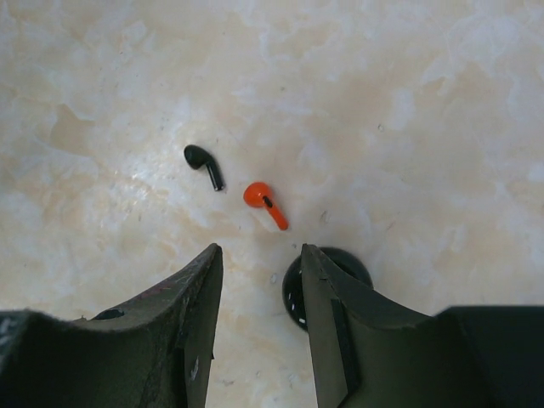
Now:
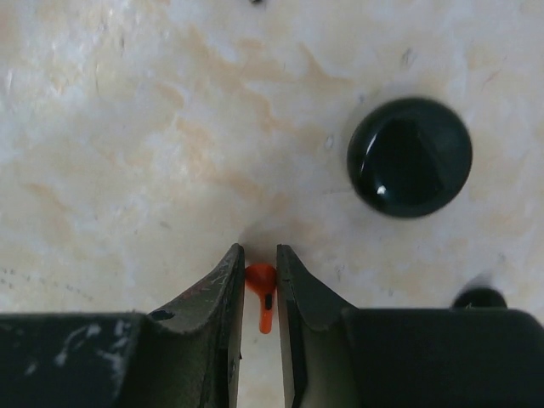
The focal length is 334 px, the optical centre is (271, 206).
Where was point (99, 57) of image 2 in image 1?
[125, 228]
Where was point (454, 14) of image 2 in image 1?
[354, 186]
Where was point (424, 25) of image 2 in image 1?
[333, 195]
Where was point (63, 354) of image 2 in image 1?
on the gripper
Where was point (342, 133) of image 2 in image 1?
[282, 271]
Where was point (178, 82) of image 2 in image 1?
[172, 241]
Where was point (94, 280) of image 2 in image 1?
hidden
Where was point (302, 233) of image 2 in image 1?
[259, 347]
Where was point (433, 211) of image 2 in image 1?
hidden
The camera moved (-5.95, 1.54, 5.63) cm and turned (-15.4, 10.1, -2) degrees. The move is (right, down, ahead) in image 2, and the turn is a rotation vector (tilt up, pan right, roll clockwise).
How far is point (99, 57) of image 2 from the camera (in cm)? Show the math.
Same point in image 1: (125, 228)
Lens distortion: small
Without the rotation = (125, 228) rotated by (15.4, -10.1, 2) degrees = (44, 128)
Shift in y = 128 − 57 = 71 px
Pixels from centre = 128 − 206 = -78 px
Depth = (focal length × move down − pixels from centre × move ahead) ÷ shift = (334 × 1.54 − (-78) × 5.63) ÷ 71 = (514.36 − (-439.14)) ÷ 71 = 953.5 ÷ 71 = 13.4 cm
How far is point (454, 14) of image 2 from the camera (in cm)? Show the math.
Same point in image 1: (354, 186)
Lens distortion: small
Without the rotation = (354, 186) rotated by (15.4, -10.1, 2) degrees = (298, 96)
Shift in x = 298 − 454 = -156 px
Pixels from centre = 298 − 271 = 27 px
Depth = (focal length × move right − pixels from centre × move ahead) ÷ shift = (334 × (-5.95) − 27 × 5.63) ÷ (-156) = (-1987.3 − 152.01) ÷ (-156) = -2139.31 ÷ (-156) = 13.7 cm
